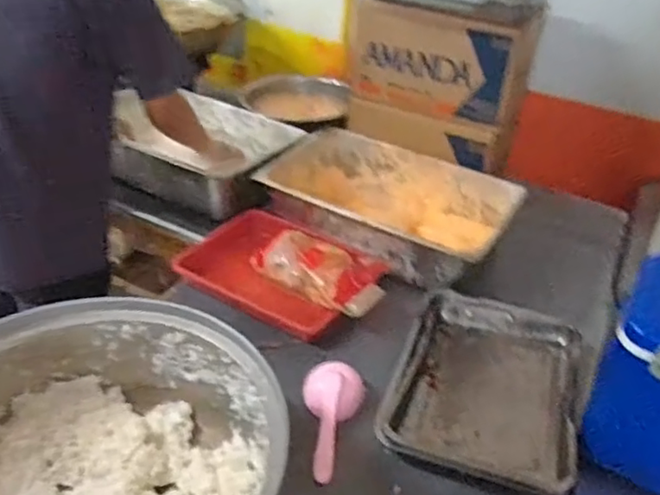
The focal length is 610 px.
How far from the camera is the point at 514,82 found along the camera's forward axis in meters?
1.356

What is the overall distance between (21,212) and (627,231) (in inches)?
51.21

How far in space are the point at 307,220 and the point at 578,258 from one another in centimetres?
59.5

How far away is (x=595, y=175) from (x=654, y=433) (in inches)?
40.70

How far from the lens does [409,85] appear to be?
53.50 inches

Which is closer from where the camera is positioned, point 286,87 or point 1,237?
point 1,237

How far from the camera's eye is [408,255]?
1.199 m

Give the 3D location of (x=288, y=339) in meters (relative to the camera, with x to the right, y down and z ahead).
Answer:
(-0.074, 0.167, 1.108)

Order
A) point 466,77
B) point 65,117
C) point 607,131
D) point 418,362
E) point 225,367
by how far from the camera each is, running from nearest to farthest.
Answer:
1. point 225,367
2. point 418,362
3. point 65,117
4. point 466,77
5. point 607,131

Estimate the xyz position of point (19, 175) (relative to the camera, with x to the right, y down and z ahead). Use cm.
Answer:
(-56.3, -13.1, 113.9)

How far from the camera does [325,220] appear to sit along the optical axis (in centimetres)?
126.0

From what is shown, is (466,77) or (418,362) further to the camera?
(466,77)

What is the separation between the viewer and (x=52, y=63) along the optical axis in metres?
1.102

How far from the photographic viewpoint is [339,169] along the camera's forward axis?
5.067 feet

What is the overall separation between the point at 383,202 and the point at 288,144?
0.946 feet

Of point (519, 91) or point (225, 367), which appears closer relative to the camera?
point (225, 367)

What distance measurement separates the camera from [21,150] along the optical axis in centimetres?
112.5

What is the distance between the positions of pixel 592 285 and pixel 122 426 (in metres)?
0.945

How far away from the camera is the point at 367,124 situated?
1455 millimetres

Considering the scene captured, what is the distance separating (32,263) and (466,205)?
92.9 centimetres

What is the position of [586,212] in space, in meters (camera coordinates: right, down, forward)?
(0.597, -0.081, 1.378)

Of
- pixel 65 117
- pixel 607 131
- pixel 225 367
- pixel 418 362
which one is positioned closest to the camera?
pixel 225 367

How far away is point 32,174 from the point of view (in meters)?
1.152
